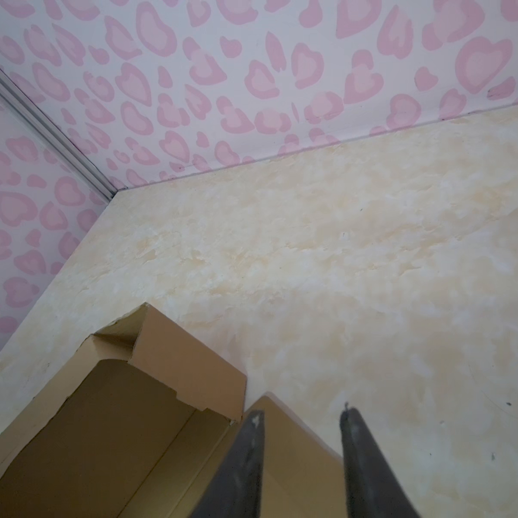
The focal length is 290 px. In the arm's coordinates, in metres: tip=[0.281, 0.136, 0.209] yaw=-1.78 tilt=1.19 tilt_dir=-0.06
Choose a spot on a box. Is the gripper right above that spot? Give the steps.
Box: pixel (120, 439)
Spot straight below the gripper: (388, 484)
Error right in the image: about -0.236 m
Error up in the image: about 0.032 m
Image right, in the arm's axes = (cos(yaw), sin(yaw)) = (cos(-1.78), sin(-1.78)) = (-0.208, -0.978)
Image up, in the arm's axes = (-sin(yaw), cos(yaw)) = (0.978, -0.208)
Move = error right * image right + error up * image up = -0.236 * (-0.208, -0.978) + 0.032 * (0.978, -0.208) = (0.080, 0.224) m
Goal = tip + move = (0.281, 0.136) + (0.080, 0.224) = (0.361, 0.360) m
Length of the move = sqrt(0.080^2 + 0.224^2) = 0.238 m
Lined up (within 0.02 m)? 0.238 >= 0.02, so no
